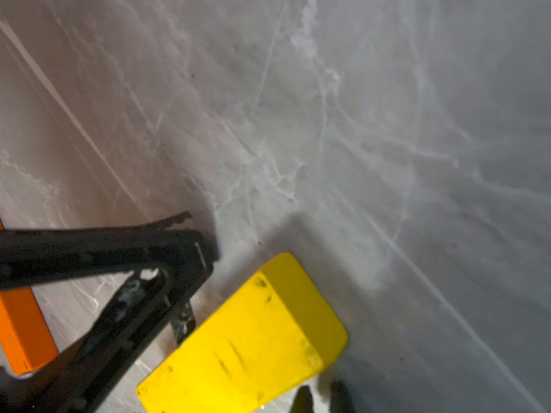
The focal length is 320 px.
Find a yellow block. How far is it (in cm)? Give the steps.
Position in the image: (274, 338)
Edge pixels: (208, 318), (267, 402)
Size in the image = √((267 - 208)² + (402 - 318)²) = 103 px
Actual size ≈ 2.8 cm
Depth = focal length × actual size / size in the image = 320 × 2.8 / 103 = 8.7 cm
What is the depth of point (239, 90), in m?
0.089
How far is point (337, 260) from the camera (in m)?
0.087
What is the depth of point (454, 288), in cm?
7.4
